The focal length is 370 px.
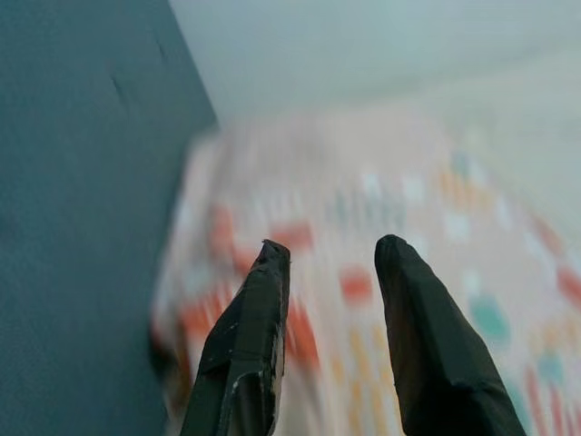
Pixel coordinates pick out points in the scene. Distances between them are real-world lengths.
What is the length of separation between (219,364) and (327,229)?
197 millimetres

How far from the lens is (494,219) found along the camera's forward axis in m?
0.266

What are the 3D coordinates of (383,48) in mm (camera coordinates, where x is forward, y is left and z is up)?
(799, -191, 366)

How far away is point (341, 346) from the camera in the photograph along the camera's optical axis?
19.4 cm

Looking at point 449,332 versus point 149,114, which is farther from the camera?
point 149,114

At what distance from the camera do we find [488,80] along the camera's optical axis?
76.4 centimetres

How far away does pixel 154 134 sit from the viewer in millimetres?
325

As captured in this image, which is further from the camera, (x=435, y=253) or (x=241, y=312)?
(x=435, y=253)

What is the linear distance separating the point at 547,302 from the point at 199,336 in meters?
0.201

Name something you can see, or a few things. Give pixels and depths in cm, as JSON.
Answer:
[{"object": "dark teal wall", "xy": [83, 208], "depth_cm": 19.6}]

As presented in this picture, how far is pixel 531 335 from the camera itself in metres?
0.201

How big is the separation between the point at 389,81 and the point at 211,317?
0.758 meters

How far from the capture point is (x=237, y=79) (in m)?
0.785

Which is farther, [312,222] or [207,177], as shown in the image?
[207,177]

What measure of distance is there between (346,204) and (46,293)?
0.632 ft

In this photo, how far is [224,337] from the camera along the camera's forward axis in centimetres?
6.9

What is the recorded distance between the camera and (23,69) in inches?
7.12

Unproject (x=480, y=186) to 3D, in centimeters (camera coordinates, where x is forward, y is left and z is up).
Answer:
(29.8, -15.0, 2.5)
